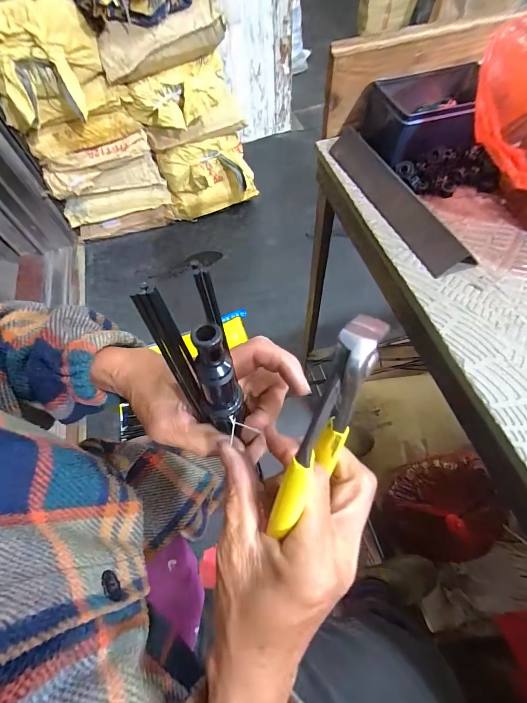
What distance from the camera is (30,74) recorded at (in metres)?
0.985

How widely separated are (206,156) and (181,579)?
61.17 inches

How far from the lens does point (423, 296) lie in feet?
1.006

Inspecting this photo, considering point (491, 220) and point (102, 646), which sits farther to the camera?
point (491, 220)

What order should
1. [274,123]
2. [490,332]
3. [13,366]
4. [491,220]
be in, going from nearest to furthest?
[13,366]
[490,332]
[491,220]
[274,123]

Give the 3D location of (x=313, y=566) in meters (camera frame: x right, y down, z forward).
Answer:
(0.021, 0.092, 0.134)

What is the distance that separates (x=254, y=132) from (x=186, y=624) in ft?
7.667

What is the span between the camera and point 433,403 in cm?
103.9

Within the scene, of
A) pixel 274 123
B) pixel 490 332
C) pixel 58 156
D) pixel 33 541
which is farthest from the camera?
pixel 274 123

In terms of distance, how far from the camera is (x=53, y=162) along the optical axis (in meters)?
1.247

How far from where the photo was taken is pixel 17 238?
1500mm

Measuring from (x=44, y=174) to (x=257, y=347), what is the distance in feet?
5.123

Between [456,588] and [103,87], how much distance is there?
191.8 centimetres

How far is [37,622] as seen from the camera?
0.485 feet

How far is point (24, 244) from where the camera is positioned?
1527mm

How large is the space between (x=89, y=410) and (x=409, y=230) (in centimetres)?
37.3

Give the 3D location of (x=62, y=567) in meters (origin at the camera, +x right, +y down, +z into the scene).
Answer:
(-0.115, 0.124, 0.179)

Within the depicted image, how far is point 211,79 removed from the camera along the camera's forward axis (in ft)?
4.151

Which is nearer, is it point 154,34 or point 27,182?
point 154,34

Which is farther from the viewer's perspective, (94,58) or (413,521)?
(94,58)

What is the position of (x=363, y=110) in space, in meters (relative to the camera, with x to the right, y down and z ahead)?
(0.136, -0.327, 0.425)

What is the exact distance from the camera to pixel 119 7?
37.74 inches
